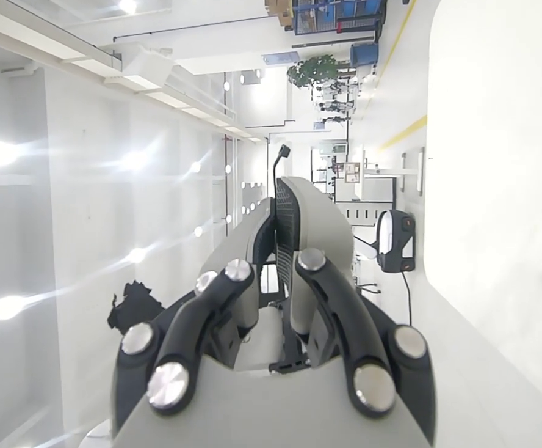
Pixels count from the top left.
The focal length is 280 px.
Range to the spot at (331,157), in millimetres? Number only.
6845
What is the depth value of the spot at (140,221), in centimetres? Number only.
533.8
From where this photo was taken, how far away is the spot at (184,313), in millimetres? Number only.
80
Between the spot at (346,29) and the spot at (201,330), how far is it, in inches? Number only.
214.9
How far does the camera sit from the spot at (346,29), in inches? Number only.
165.2
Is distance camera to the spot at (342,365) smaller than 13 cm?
yep
